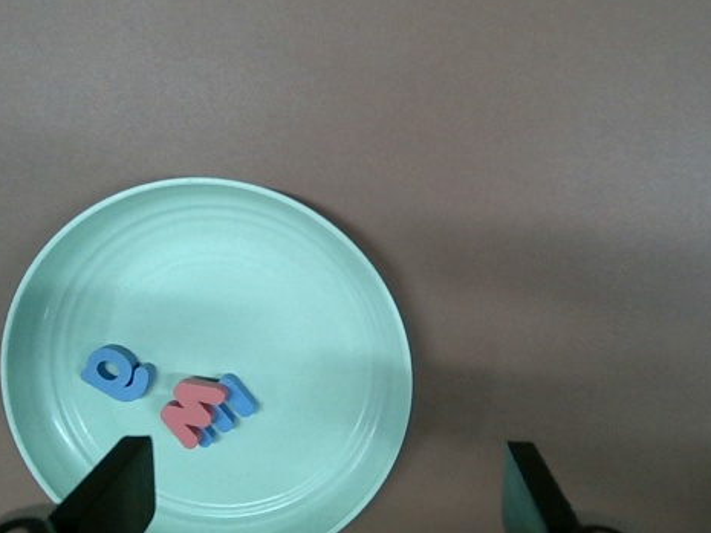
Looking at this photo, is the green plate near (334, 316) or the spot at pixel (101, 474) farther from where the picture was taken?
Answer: the green plate near (334, 316)
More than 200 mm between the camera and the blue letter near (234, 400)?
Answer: yes
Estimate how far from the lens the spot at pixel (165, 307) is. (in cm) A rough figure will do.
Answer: 31 cm
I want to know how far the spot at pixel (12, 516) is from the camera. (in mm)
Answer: 331 mm
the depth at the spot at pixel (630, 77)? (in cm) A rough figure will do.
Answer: 29 cm
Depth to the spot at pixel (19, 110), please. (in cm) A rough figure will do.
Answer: 29 cm
